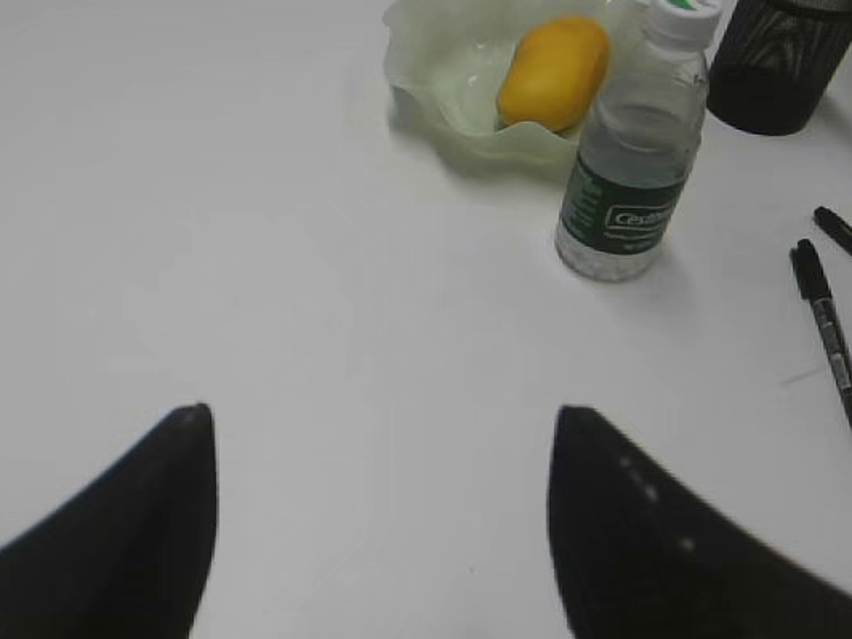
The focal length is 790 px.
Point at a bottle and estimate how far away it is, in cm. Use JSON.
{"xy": [643, 127], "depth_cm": 39.7}
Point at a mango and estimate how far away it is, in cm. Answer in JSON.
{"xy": [558, 71], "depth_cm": 53.5}
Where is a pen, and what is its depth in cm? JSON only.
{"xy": [814, 287], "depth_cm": 46.4}
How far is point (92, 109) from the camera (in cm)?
56.9
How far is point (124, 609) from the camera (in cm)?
8.2
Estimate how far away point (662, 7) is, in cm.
36.4
